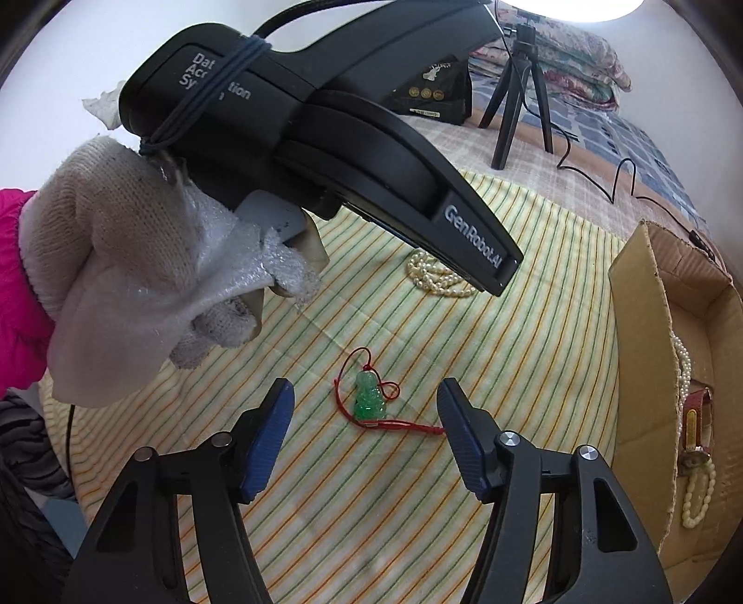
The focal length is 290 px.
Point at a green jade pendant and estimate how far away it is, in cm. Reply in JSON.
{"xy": [370, 407], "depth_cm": 14.2}
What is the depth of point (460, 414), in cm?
8.9
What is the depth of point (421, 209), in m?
0.063
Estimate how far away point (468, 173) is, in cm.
25.1
